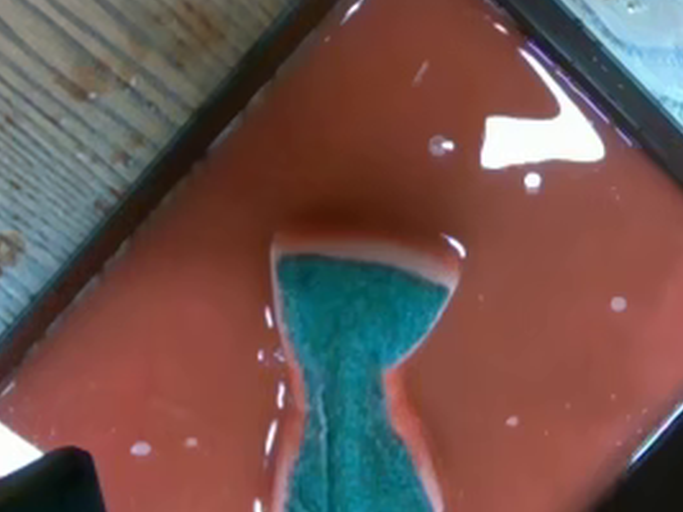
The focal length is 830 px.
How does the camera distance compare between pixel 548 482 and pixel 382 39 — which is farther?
pixel 548 482

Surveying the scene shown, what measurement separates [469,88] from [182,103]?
0.08m

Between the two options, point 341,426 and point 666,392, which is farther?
point 666,392

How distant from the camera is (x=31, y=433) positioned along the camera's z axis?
0.889 feet

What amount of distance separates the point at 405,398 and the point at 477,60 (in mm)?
108

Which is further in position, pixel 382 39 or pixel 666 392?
pixel 666 392

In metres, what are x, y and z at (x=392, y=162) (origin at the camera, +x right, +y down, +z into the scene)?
(0.016, -0.028, 0.248)

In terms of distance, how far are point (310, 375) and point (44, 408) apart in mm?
83

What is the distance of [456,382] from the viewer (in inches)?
10.54

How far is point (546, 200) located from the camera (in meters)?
0.25

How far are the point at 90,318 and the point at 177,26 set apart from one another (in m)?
0.09

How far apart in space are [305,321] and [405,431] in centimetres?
4.8

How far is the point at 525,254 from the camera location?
0.839 ft

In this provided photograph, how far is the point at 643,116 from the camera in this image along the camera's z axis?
0.24 meters

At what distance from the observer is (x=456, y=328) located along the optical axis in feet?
0.86

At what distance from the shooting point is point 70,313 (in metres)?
0.26

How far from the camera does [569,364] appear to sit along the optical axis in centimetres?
26.5

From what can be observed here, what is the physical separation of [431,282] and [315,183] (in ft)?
0.15

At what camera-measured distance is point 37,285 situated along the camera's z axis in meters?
0.26

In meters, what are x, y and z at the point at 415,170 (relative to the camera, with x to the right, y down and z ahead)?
(0.023, -0.026, 0.249)

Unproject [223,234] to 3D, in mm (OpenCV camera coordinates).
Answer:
(-33, -7, 255)
